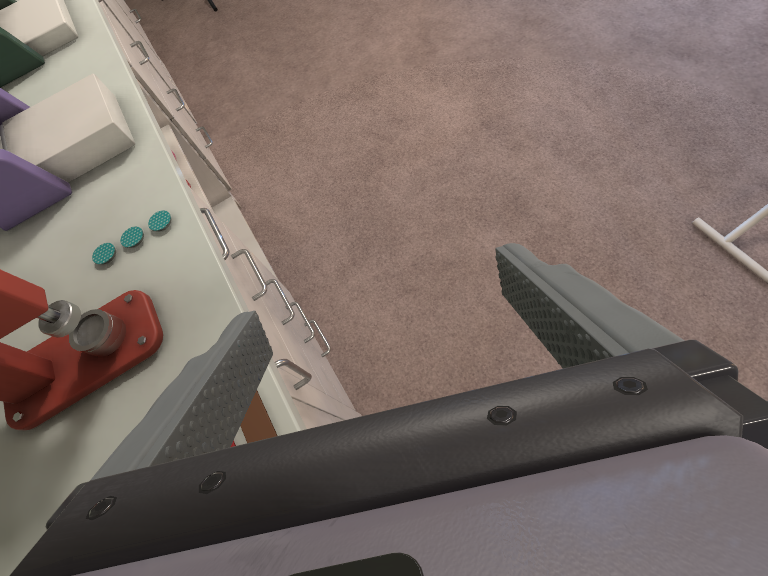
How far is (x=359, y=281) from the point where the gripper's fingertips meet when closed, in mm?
1312

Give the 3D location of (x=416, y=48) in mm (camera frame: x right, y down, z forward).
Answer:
(158, -1164, 1961)

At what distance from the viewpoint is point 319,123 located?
6.113 ft

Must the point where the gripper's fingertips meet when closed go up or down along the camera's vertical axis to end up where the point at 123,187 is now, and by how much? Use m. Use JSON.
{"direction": "up", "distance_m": 0.165}

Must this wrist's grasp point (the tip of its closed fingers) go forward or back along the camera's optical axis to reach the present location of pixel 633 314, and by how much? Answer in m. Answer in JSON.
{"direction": "back", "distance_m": 0.084}

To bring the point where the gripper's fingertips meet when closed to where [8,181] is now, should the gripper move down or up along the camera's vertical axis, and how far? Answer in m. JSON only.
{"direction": "up", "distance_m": 0.161}

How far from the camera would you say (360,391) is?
132.7 cm

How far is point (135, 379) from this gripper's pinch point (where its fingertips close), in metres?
0.444

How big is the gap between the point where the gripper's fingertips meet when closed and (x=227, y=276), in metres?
0.408

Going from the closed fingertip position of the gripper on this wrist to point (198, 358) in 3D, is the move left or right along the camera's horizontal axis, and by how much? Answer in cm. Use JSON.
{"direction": "left", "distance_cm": 6.6}

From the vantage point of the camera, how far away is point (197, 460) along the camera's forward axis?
0.249 ft

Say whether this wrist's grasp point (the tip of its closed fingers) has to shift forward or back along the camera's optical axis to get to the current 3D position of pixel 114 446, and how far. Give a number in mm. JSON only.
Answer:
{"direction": "forward", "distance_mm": 277}

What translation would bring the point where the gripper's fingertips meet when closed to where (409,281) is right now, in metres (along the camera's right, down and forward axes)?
(0.094, -0.030, 1.274)

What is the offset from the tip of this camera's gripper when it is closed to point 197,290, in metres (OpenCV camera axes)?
(-0.244, -0.003, 0.346)

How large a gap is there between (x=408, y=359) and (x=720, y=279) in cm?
102.4

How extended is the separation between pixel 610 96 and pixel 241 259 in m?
1.606

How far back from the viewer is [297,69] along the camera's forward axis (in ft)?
6.712

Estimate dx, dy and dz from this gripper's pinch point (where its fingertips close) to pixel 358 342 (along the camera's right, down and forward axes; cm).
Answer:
(-8.6, 18.2, 121.2)

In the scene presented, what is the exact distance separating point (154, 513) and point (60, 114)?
0.830 metres

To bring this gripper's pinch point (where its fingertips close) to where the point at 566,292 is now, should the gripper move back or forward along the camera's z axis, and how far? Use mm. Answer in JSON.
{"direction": "back", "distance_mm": 65}
